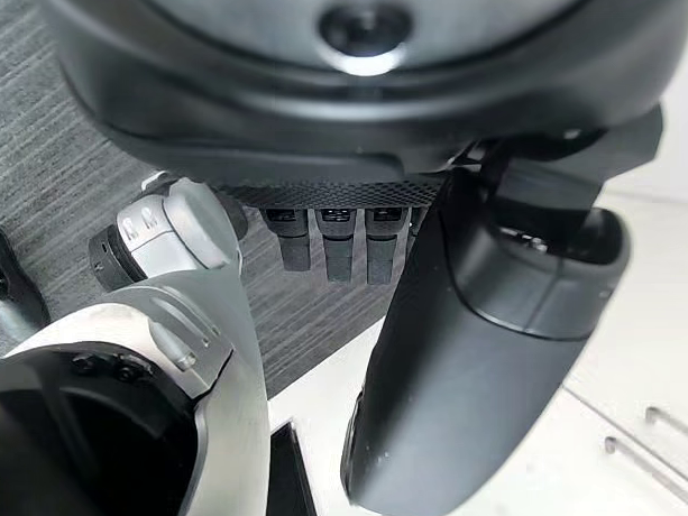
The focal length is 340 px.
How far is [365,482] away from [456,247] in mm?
65

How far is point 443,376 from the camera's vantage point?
66mm

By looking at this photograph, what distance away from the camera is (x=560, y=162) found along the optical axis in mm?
54

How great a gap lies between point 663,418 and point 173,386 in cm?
48.9

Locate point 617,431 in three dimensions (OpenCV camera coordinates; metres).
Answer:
(0.321, 0.203, 0.371)

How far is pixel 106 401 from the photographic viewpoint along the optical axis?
0.399 ft

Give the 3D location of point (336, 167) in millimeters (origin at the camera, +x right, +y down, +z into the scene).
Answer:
(-1, -16, 63)

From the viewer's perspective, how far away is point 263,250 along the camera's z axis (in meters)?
0.677

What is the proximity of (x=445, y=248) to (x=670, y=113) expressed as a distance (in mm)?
694

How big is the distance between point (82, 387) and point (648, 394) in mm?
537

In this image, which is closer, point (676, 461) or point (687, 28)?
point (687, 28)

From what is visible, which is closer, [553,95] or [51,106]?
[553,95]

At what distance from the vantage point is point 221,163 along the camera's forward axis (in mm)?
64

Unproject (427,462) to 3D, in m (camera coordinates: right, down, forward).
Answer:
(0.019, 0.048, 0.076)

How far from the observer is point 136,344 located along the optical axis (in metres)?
0.152

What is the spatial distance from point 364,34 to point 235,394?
16.7 centimetres

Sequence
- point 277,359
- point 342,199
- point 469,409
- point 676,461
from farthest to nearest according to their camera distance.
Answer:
point 277,359, point 676,461, point 342,199, point 469,409

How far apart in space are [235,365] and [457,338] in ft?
0.500

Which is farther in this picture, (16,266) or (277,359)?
(277,359)

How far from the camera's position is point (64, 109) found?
0.514 m

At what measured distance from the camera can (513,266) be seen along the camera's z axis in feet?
0.183

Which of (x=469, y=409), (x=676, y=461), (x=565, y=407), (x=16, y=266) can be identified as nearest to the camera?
(x=469, y=409)

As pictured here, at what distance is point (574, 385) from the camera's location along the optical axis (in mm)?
432
